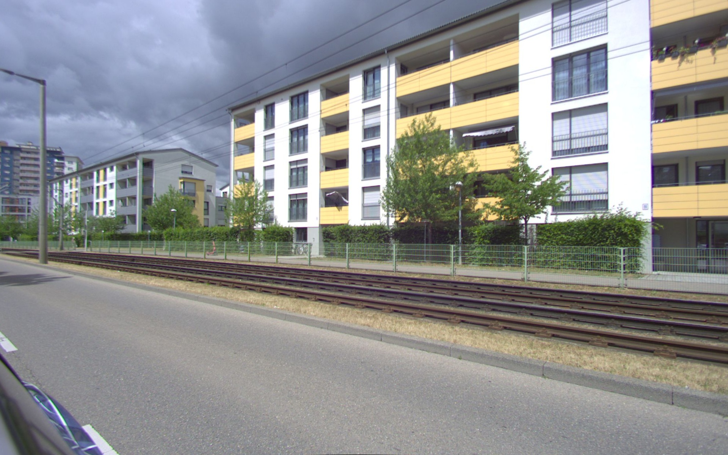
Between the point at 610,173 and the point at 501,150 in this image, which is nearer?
the point at 610,173

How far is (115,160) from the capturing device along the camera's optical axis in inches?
2339

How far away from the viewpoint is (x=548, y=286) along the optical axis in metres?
11.1

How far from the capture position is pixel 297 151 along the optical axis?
31.6 meters

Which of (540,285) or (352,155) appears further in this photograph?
(352,155)

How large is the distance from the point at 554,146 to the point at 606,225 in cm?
587

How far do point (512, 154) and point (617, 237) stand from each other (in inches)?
286

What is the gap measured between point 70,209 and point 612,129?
7863 cm

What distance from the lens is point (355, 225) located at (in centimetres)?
2383

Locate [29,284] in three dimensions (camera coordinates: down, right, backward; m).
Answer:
(1.71, -9.89, -11.37)

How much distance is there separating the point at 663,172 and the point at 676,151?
6.40 feet

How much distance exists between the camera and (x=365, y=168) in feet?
88.3

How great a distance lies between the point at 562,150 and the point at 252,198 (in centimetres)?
2265

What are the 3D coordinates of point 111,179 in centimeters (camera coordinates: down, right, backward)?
(-739, -3994, -6123)

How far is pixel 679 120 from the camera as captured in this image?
1595 centimetres

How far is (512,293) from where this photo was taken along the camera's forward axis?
362 inches

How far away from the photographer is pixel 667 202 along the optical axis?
1614 centimetres

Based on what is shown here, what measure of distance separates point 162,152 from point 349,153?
40754 millimetres

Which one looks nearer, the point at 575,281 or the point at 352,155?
the point at 575,281

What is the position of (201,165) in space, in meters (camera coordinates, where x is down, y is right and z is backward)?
(-9.72, -25.89, -62.57)

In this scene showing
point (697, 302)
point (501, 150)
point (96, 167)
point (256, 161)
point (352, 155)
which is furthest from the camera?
point (96, 167)

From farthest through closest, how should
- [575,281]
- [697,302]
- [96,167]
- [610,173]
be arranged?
1. [96,167]
2. [610,173]
3. [575,281]
4. [697,302]

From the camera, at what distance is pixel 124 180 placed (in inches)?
2326
